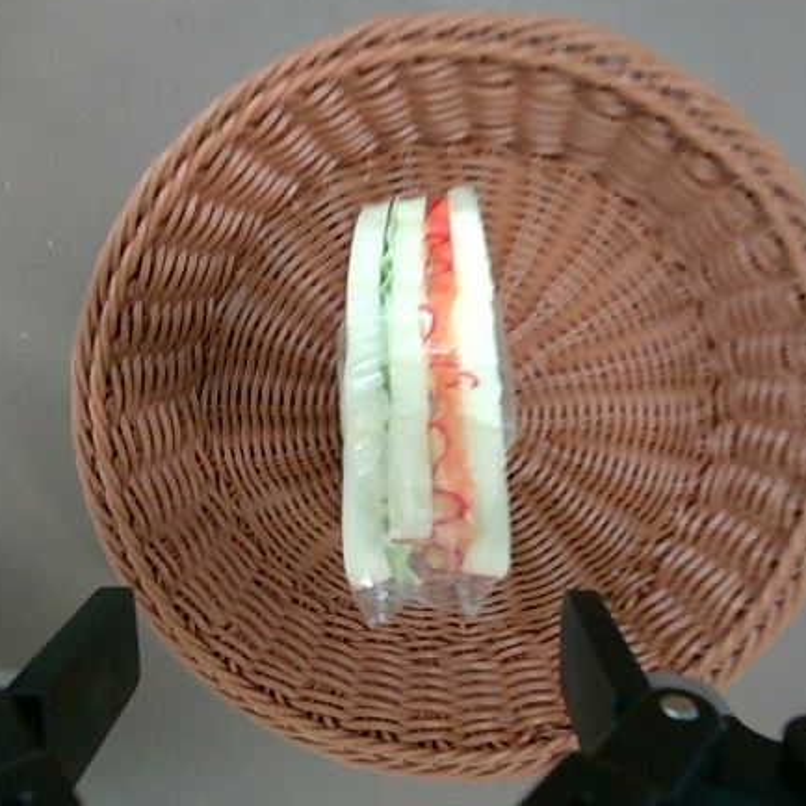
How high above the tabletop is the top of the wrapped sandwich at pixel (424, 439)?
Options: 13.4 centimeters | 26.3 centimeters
13.4 centimeters
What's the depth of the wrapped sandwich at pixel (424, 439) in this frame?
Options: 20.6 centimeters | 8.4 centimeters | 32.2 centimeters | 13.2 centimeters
20.6 centimeters
